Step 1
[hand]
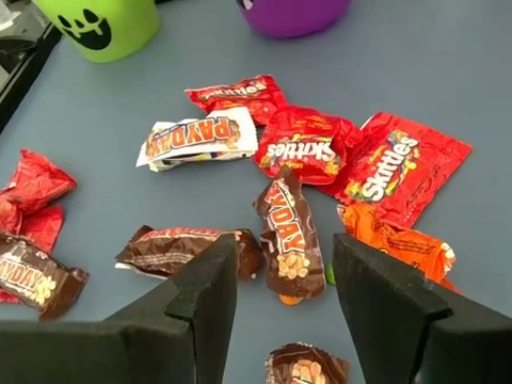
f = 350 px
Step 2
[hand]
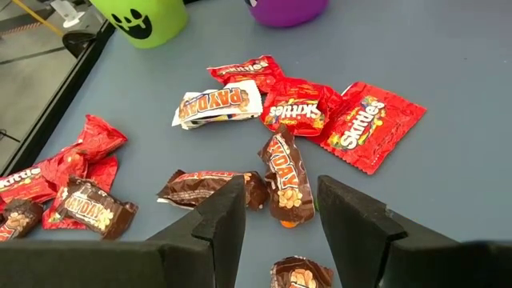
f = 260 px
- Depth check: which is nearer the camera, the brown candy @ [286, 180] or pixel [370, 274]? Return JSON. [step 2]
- {"answer": "pixel [370, 274]"}
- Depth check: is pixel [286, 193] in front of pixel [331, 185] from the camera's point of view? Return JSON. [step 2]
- {"answer": false}
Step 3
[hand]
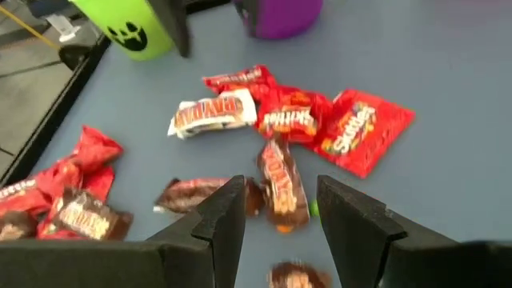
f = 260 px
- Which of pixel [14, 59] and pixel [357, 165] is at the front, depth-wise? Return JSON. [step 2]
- {"answer": "pixel [357, 165]"}
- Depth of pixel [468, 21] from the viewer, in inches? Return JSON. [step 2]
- {"answer_in": 10.6}
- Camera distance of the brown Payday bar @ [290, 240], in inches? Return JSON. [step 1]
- {"answer_in": 7.5}
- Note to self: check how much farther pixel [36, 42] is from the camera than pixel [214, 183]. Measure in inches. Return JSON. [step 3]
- {"answer_in": 119.5}
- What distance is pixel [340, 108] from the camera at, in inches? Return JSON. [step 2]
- {"answer_in": 9.7}
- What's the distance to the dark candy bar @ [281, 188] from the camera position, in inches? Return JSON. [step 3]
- {"answer_in": 7.6}
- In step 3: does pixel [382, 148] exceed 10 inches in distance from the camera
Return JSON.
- {"answer": false}
